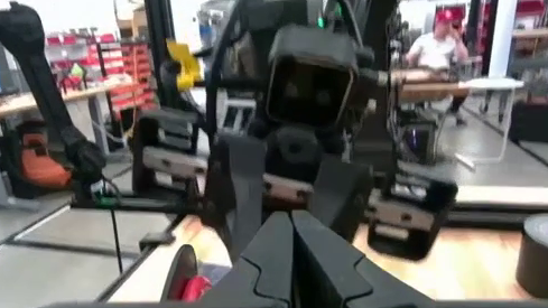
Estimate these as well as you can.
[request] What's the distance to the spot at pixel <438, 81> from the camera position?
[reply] 211.3 centimetres
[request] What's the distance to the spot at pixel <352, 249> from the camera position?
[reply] 8.0 centimetres
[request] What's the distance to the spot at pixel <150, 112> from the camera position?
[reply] 20.1 centimetres
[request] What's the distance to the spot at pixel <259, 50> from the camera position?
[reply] 25.8 centimetres
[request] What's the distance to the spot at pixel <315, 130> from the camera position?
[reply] 21.7 centimetres
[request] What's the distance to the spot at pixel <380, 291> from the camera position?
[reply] 6.1 centimetres
